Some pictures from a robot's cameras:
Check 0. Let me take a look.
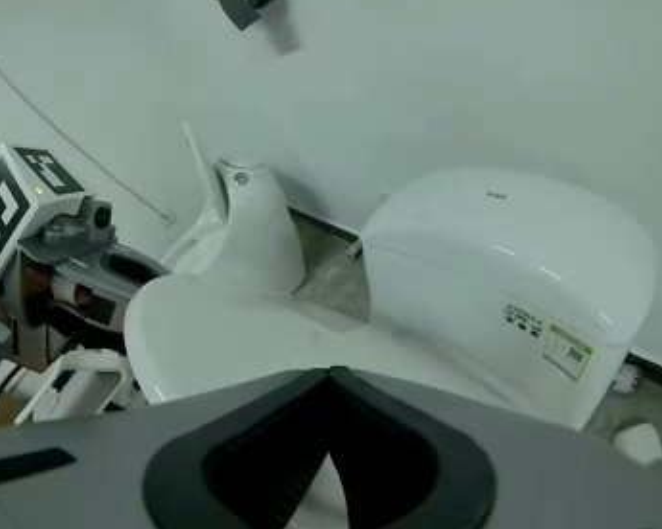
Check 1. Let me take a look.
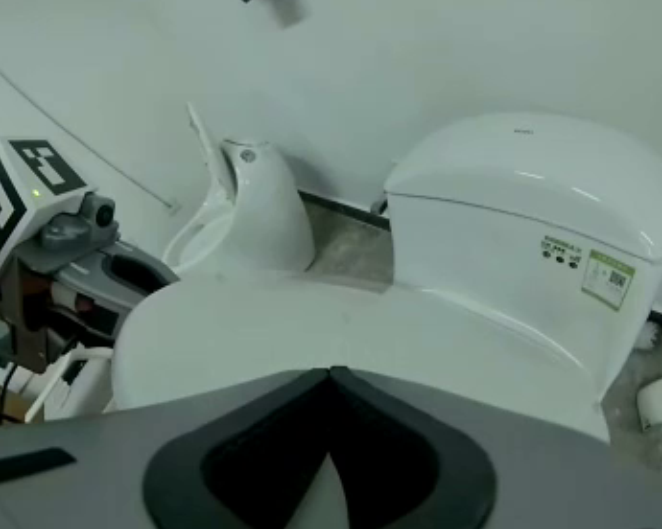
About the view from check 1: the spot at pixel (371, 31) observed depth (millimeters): 512
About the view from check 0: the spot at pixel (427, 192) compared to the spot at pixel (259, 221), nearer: spot at pixel (427, 192)
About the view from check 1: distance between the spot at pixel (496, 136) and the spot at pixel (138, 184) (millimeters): 1689
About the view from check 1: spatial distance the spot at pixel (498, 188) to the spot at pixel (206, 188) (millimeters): 1683
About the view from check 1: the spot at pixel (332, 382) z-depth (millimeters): 85
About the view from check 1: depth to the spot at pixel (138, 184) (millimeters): 1390
